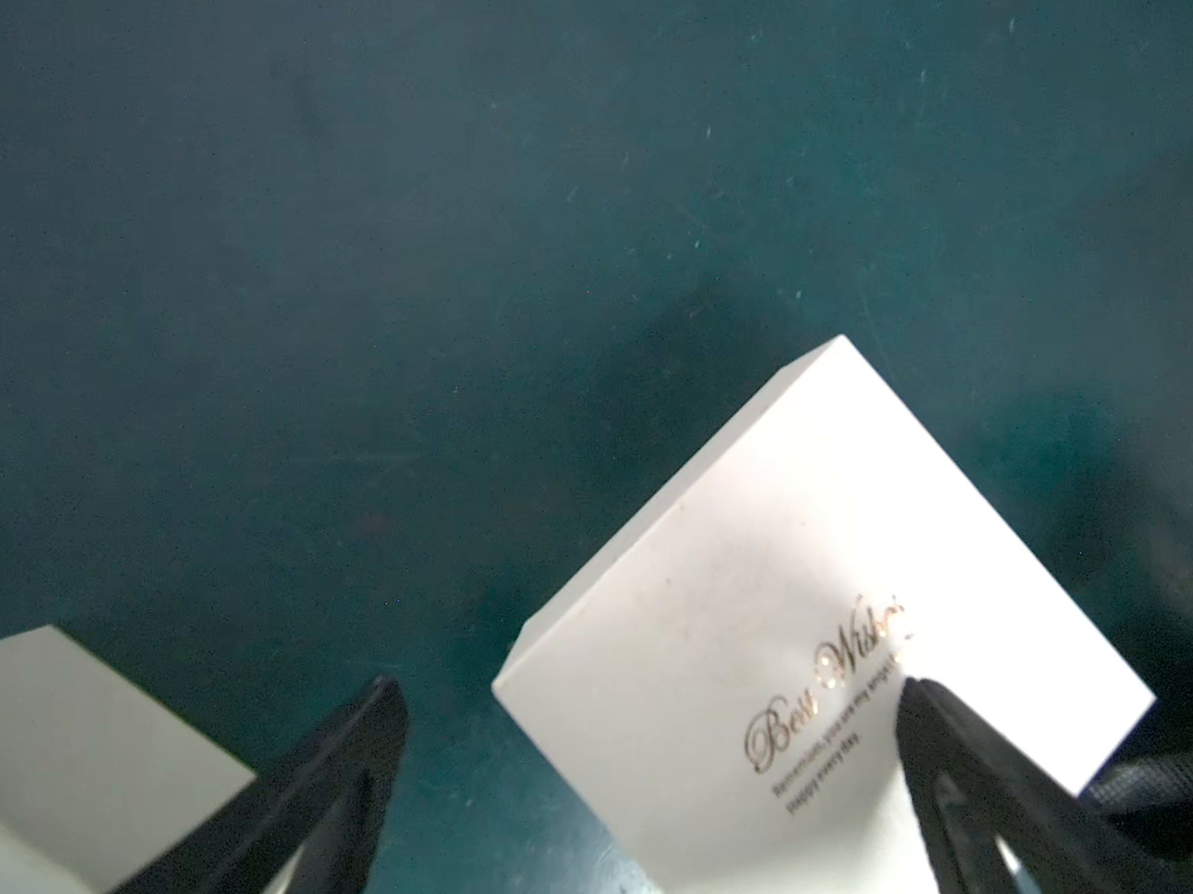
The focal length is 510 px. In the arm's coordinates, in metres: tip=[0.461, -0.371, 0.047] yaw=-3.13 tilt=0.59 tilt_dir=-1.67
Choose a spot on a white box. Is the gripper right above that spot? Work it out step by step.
White box: pixel (821, 539)
Going straight down, the gripper lands at: (655, 714)
Error right in the picture ≈ 0.030 m
Error up in the picture ≈ 0.030 m
Picture right, in the arm's axes = (cos(yaw), sin(yaw)) = (cos(-3.13), sin(-3.13)) = (-1.000, -0.012)
Picture up, in the arm's axes = (-sin(yaw), cos(yaw)) = (0.012, -1.000)
Move = error right × picture right + error up × picture up = 0.030 × (-1.000, -0.012) + 0.030 × (0.012, -1.000) = (-0.030, -0.030) m
Target = tip + move = (0.461, -0.371) + (-0.030, -0.030) = (0.431, -0.401) m
Distance to move = √((-0.030)² + (-0.030)²) = 0.042 m
Lined up (within 0.02 m)? 0.042 ≥ 0.02, so no
